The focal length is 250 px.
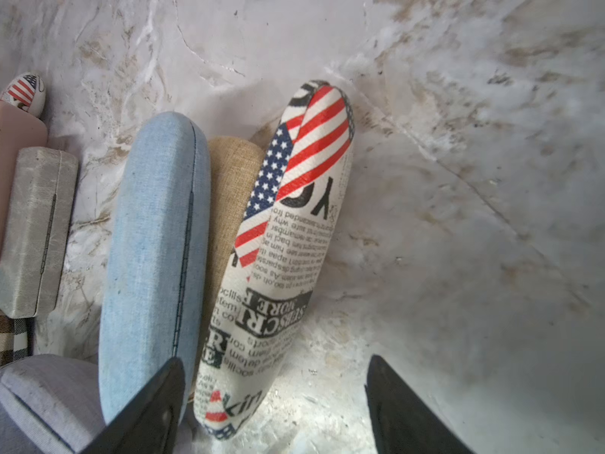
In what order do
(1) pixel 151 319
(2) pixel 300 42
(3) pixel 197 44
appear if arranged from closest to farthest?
(1) pixel 151 319 < (2) pixel 300 42 < (3) pixel 197 44

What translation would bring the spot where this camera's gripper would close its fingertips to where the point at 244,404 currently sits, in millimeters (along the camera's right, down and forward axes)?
(-15, 19, 9)

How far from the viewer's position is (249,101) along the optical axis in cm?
18.2

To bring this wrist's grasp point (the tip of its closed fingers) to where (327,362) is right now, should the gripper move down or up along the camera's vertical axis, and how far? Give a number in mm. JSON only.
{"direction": "down", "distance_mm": 21}

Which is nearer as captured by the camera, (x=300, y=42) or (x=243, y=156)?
(x=243, y=156)

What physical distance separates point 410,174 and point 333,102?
0.206 ft

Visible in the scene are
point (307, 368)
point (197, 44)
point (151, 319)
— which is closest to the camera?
point (151, 319)

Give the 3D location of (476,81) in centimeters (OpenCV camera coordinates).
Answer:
(8.5, -6.7, 13.5)

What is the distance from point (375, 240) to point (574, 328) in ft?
0.27

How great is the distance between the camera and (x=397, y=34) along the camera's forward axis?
0.494 feet

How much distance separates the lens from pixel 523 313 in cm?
12.1

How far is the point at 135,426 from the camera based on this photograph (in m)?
0.06

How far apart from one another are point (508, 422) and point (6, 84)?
654 millimetres

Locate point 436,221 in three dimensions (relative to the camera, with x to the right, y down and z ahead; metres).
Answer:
(0.066, -0.002, 0.135)

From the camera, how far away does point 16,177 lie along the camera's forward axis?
23.6 centimetres

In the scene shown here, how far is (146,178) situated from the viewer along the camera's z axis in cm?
11.8

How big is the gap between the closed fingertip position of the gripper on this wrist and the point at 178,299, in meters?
0.06

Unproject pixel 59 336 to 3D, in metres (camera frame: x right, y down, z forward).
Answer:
(-0.250, 0.105, 0.235)

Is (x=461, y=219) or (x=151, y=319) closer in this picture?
(x=151, y=319)

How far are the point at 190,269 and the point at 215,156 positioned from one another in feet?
0.22

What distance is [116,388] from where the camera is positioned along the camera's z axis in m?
0.11

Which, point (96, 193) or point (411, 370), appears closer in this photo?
point (411, 370)

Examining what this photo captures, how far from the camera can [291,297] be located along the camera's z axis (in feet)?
0.35

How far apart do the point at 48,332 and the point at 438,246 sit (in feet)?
1.20

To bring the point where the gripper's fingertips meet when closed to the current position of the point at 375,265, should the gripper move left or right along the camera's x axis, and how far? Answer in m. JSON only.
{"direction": "right", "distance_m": 0.048}

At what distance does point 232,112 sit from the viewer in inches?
7.33

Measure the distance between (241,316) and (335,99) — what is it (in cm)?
8.9
